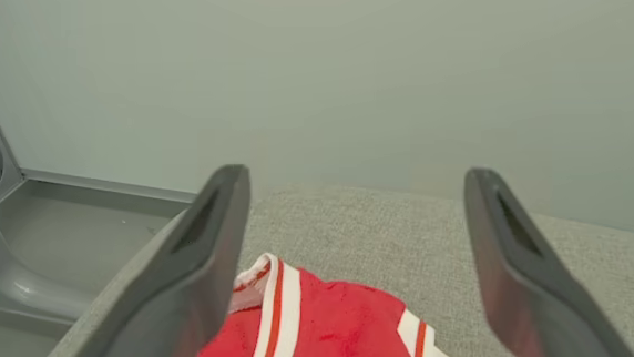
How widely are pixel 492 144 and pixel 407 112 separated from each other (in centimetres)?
10.3

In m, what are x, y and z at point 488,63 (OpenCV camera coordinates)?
(0.178, -0.119, 0.550)

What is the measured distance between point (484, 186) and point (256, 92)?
0.57 m

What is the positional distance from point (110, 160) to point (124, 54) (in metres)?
0.19

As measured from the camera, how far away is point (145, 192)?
82.1 centimetres

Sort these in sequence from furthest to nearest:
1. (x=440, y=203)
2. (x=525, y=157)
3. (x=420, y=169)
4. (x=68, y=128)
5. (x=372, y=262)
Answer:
1. (x=68, y=128)
2. (x=420, y=169)
3. (x=525, y=157)
4. (x=440, y=203)
5. (x=372, y=262)

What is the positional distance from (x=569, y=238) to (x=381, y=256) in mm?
110

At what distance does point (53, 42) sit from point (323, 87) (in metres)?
0.35

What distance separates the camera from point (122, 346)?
0.228 ft

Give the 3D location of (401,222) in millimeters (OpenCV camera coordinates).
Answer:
(51, 26, 323)

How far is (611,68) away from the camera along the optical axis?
20.28 inches

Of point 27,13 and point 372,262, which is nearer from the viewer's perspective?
point 372,262

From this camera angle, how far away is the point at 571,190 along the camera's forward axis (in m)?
0.61

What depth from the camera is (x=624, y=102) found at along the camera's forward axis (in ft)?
1.75

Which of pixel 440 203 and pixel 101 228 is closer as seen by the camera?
pixel 440 203

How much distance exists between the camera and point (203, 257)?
83mm

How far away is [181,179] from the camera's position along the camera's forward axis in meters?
0.78

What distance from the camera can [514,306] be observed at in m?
0.08

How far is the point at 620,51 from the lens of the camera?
503 mm

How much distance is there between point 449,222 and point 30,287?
0.55 meters

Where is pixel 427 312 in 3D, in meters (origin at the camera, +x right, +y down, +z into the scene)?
(0.054, 0.064, 0.262)

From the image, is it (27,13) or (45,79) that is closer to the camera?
(27,13)

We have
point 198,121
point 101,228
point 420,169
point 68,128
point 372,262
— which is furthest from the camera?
point 101,228
